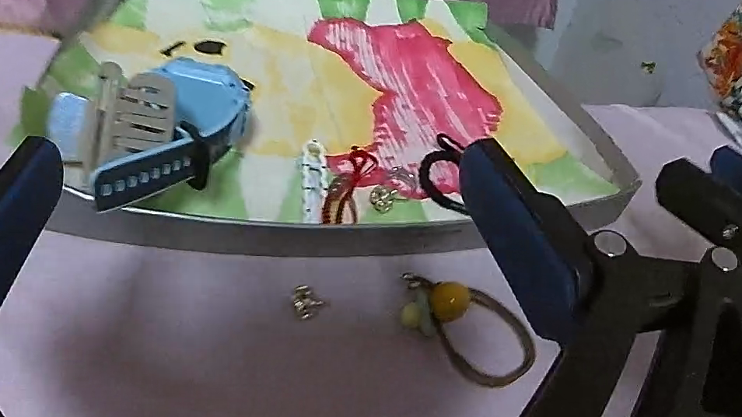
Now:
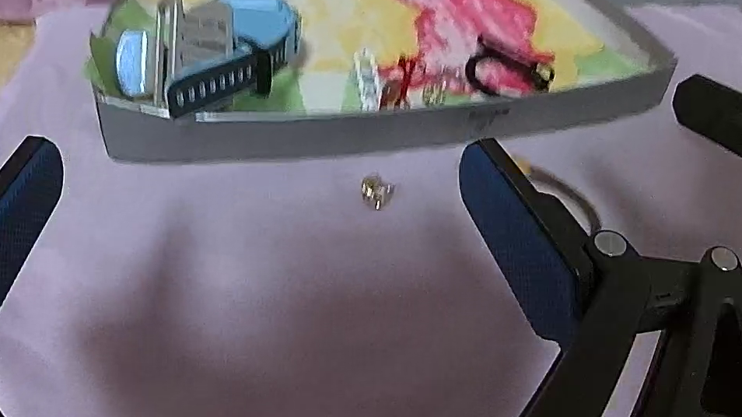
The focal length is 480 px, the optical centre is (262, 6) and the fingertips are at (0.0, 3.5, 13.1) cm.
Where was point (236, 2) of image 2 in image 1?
[184, 72]
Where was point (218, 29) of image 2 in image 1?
[158, 111]
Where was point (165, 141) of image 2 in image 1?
[91, 222]
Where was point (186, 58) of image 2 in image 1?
[119, 142]
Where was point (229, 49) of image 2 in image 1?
[167, 134]
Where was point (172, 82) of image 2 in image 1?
[99, 170]
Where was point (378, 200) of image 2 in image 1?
[307, 311]
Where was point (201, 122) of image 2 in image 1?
[128, 212]
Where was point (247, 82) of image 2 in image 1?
[183, 173]
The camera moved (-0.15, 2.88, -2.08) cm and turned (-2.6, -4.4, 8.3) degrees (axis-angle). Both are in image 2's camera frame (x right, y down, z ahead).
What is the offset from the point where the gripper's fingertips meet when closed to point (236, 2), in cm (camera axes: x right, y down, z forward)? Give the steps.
Match in image 1: (184, 72)
Lens distortion: small
Corrected for the turn = (184, 72) rotated by (2.6, 4.4, -8.3) degrees = (230, 57)
Shift in y = 57 - 2 = 55 px
Pixels from centre = 57 - 6 = 51 px
Depth = (focal length * move down - pixels from centre * move ahead) / shift = (480 * 2.88 - 51 * (-2.08)) / 55 = (1382.4 - (-106.08)) / 55 = 1488.48 / 55 = 27.1 cm
Right of the camera = (x - centre x) * depth / focal length = (236 - 262) * 27.1 / 480 = -1.5 cm
Down from the camera = (y - centre y) * depth / focal length = (2 - 6) * 27.1 / 480 = -0.2 cm
Offset = (right, down, depth) - fingertips = (-1.5, -0.2, 27.1) - (0.0, 3.5, 13.1) = (-1.5, -3.7, 14.0) cm
Is that point where the fingertips would close? no
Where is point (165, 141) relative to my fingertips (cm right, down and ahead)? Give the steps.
Match in image 1: (91, 222)
Lens distortion: too large to triangulate
Estimated depth ~ 20.3 cm
Right of the camera ~ -4.3 cm
Down from the camera ~ 5.9 cm
Offset = (right, down, depth) - fingertips = (-4.3, 5.9, 20.3) - (0.0, 3.5, 13.1) = (-4.3, 2.4, 7.2) cm
Is that point where the fingertips would close? no
